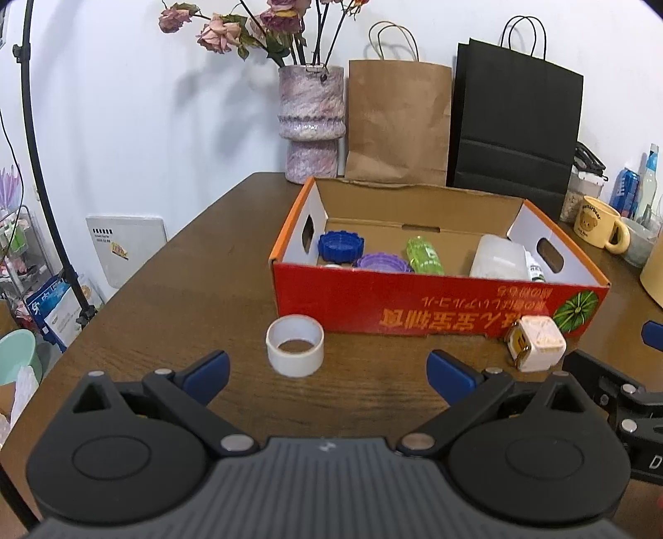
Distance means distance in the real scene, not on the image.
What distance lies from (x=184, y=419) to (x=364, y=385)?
18.1cm

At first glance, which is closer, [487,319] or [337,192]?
[487,319]

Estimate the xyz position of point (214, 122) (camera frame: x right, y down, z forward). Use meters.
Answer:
(-0.290, -0.386, 0.674)

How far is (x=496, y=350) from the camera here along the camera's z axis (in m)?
0.252

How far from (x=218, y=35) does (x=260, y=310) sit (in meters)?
0.444

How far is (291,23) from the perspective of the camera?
1.219 ft

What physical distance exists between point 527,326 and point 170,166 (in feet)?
2.928

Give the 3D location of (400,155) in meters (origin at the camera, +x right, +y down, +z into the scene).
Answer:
(0.142, -0.241, 0.575)

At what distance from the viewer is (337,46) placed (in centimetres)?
52.9

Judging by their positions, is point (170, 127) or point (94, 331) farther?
point (170, 127)

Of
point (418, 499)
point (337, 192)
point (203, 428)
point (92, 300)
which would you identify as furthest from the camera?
point (92, 300)

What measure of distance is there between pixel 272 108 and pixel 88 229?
0.920 metres

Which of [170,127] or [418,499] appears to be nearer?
[418,499]

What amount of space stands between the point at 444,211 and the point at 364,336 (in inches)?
10.29

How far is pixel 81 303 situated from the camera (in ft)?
2.071

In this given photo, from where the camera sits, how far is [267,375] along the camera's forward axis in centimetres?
23.4

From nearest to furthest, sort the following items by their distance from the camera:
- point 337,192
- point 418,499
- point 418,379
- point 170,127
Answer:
1. point 418,499
2. point 418,379
3. point 337,192
4. point 170,127

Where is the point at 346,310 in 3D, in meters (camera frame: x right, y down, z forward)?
(0.014, 0.028, 0.254)

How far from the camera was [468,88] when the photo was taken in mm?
444

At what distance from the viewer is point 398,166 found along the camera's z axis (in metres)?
0.587

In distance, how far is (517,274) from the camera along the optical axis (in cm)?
28.2

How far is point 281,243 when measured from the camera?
0.255 m

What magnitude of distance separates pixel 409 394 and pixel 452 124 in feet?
1.781
